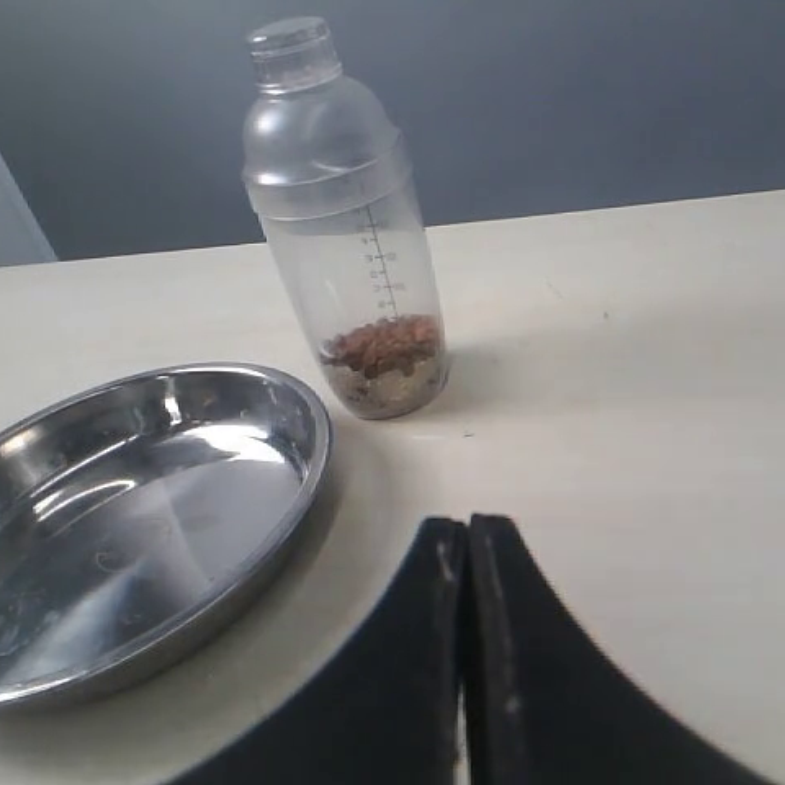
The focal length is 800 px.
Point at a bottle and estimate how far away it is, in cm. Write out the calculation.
Position in the image: (344, 247)
Edge pixels: (267, 241), (415, 195)
Apparent size = √((415 - 267)² + (241 - 195)²) = 155 px
Physical size ≈ 7.6 cm
Depth = focal length · physical size / apparent size = 800 · 7.6 / 155 = 39.2 cm
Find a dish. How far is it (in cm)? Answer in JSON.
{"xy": [116, 524], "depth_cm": 40.8}
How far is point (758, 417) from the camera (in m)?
0.382
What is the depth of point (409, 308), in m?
0.416
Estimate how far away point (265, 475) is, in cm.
41.5
